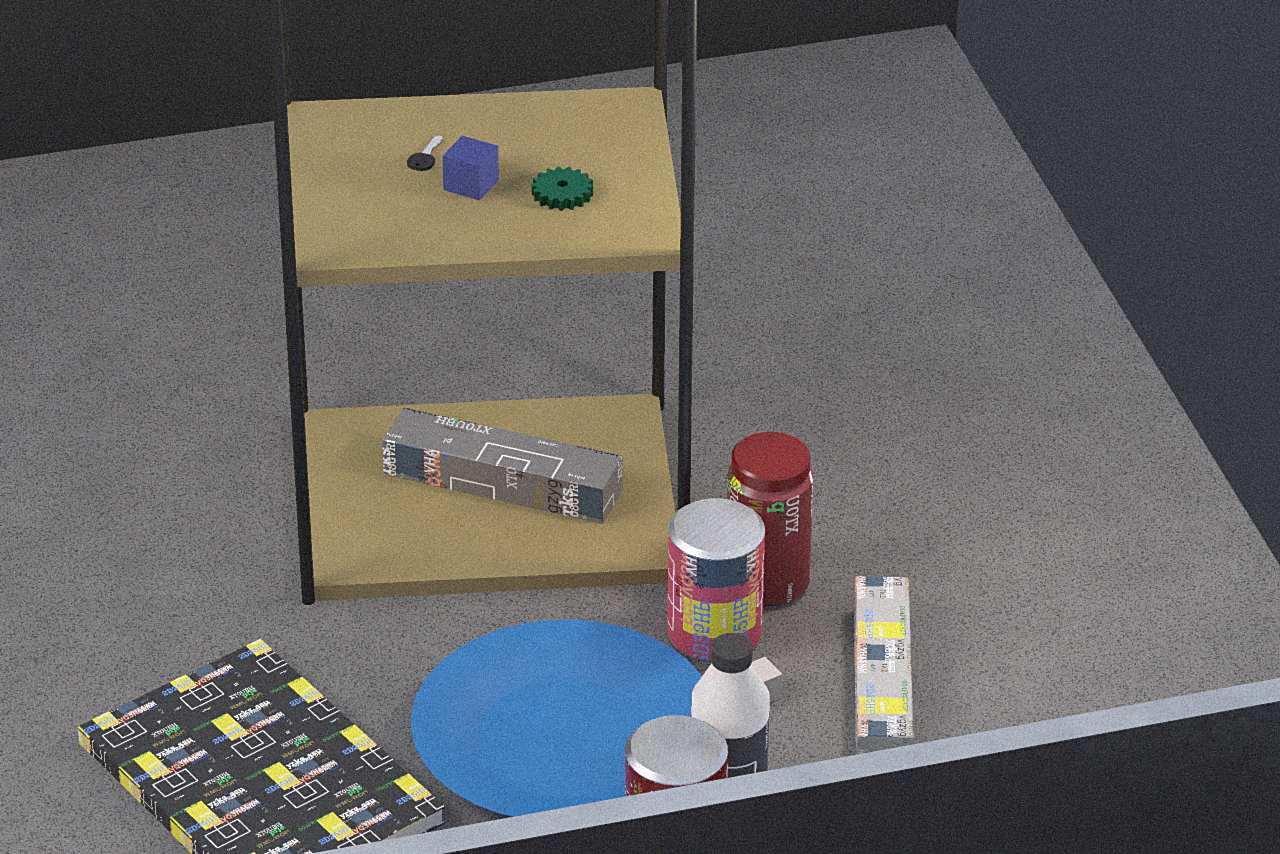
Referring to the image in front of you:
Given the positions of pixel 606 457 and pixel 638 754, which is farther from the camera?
pixel 606 457

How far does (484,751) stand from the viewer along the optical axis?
3194mm

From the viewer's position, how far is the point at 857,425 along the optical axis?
352.4cm

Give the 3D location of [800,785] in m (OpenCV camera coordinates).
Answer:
(0.096, 0.214, 2.526)

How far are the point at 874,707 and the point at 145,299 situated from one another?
83.5 cm

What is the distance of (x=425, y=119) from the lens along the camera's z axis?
3.310 m

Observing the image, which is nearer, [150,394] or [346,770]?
[346,770]

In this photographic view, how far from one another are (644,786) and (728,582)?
0.255 m

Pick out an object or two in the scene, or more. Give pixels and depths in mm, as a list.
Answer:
- box [503,465]: 3395 mm
- book [256,763]: 3163 mm

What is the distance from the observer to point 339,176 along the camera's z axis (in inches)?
127.80

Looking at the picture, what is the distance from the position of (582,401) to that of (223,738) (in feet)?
1.644

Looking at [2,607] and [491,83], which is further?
[491,83]

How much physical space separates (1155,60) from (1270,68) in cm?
14.7

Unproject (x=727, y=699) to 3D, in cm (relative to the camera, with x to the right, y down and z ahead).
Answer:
(6.3, 19.7, 305.8)

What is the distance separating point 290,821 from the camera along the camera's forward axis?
3.112 meters

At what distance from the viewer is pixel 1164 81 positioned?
5.385 meters

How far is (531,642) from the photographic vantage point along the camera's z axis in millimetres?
3274

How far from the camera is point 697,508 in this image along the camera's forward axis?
10.690 feet
